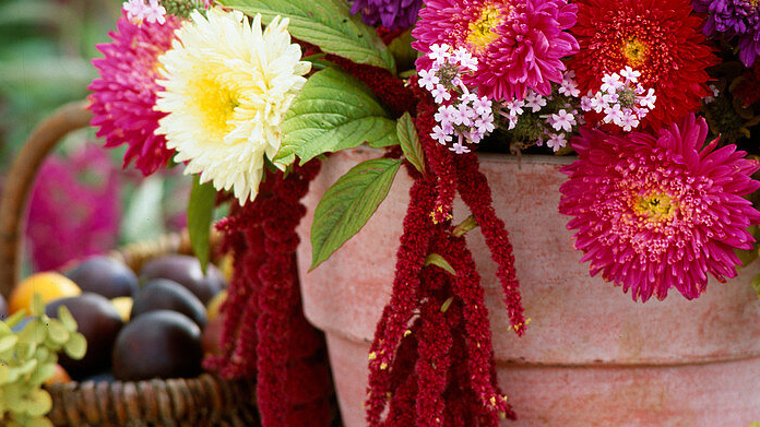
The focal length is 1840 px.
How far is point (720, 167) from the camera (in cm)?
74.6
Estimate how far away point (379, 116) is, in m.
0.801
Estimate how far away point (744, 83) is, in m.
0.790
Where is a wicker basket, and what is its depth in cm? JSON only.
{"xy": [98, 425], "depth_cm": 92.5}
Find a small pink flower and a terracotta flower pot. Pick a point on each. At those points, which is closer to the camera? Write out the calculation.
Small pink flower: at (660, 208), depth ≈ 74.7 cm
Terracotta flower pot: at (567, 378), depth ≈ 82.9 cm
Compare the depths: 74.7 < 82.9
Closer to the camera: small pink flower
